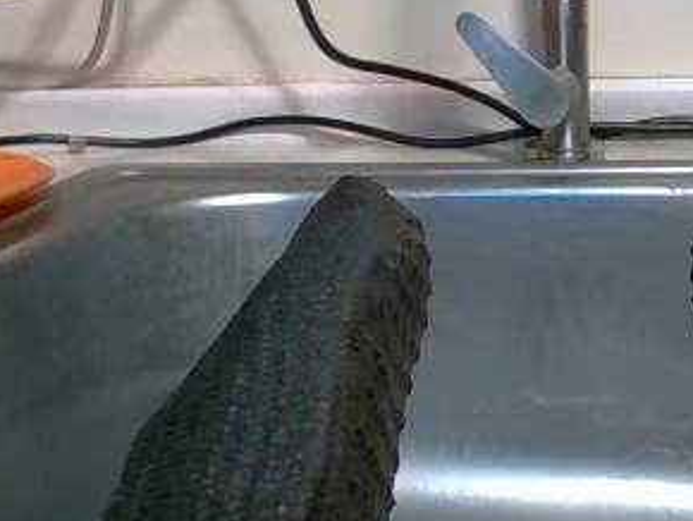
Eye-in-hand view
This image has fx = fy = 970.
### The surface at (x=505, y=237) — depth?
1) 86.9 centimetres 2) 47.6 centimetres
2

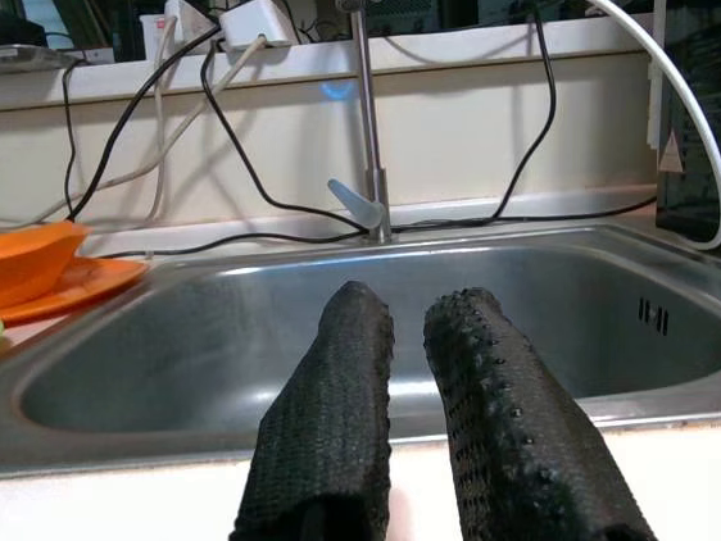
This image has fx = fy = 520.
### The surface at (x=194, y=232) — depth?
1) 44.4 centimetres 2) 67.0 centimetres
2

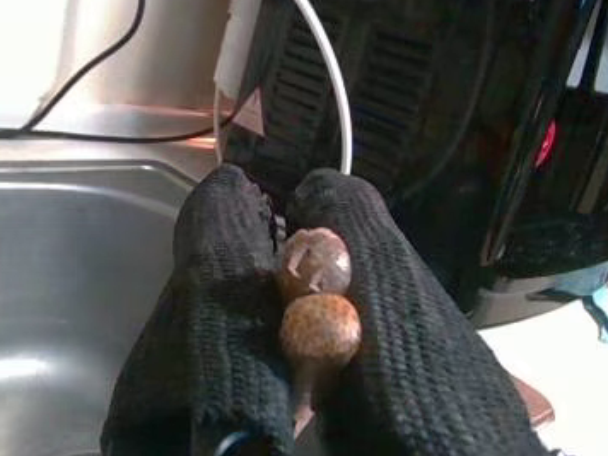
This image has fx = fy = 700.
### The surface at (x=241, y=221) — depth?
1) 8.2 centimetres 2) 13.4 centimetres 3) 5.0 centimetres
1

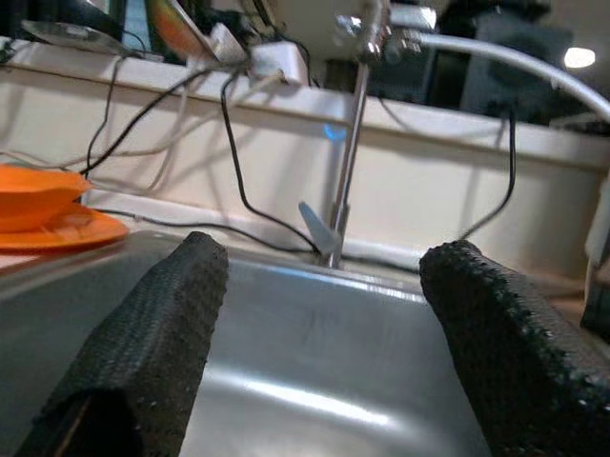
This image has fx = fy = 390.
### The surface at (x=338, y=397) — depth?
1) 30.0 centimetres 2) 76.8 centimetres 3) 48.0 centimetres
3

